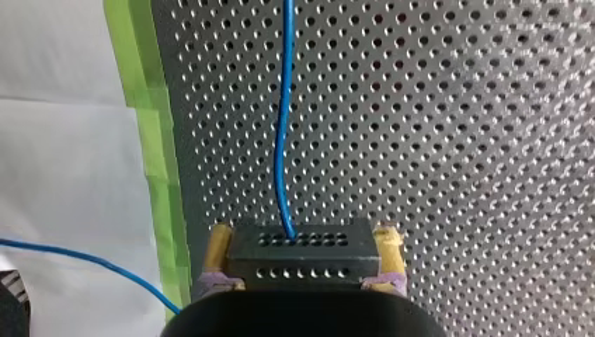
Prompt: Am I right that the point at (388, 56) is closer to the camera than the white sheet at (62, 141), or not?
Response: yes

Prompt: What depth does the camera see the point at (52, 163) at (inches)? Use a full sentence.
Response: Measured from the camera, the point at (52, 163) is 20.6 in away.

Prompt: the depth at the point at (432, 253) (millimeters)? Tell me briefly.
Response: The point at (432, 253) sits 460 mm from the camera.

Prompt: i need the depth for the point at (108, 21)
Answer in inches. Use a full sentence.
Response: The point at (108, 21) appears at a camera distance of 16.5 in.

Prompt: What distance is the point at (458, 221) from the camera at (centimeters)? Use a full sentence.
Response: The point at (458, 221) lies at roughly 43.8 cm from the camera.

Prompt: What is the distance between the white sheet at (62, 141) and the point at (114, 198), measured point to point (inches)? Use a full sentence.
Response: The real-world distance between the white sheet at (62, 141) and the point at (114, 198) is approximately 3.5 in.

